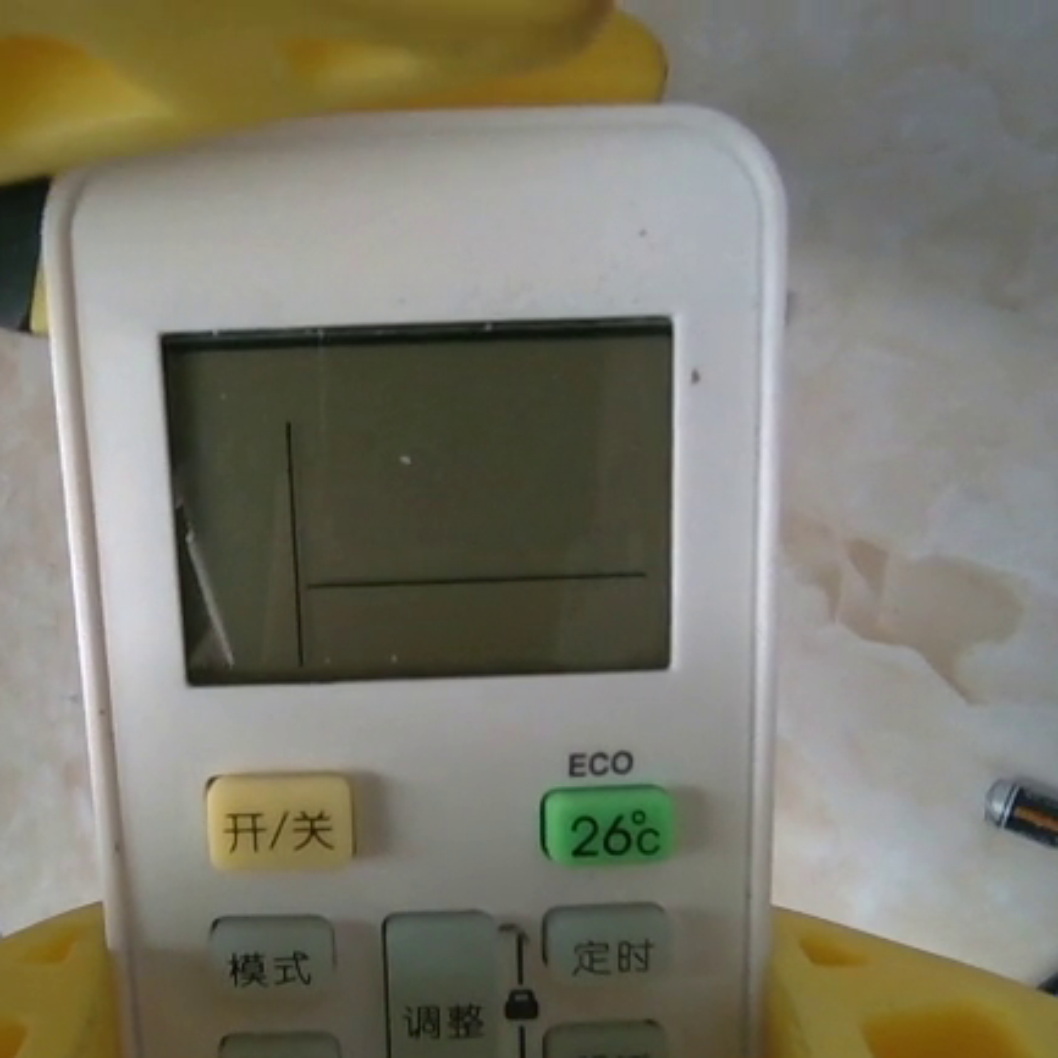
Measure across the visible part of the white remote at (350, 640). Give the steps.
Physical size ~ 5.3 cm
Edge pixels: (81, 640), (770, 640)
Apparent size = 770 - 81 = 689 px
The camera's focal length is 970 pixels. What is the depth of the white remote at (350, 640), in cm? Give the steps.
Distance from the camera = focal length * physical size / apparent size = 970 * 5.3 / 689 = 7.5 cm
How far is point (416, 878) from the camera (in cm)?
7.5
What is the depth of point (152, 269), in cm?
6.9
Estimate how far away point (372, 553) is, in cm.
7.2
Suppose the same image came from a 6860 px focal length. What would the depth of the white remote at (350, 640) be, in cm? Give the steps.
Distance from the camera = focal length * physical size / apparent size = 6860 * 5.3 / 689 = 52.8 cm
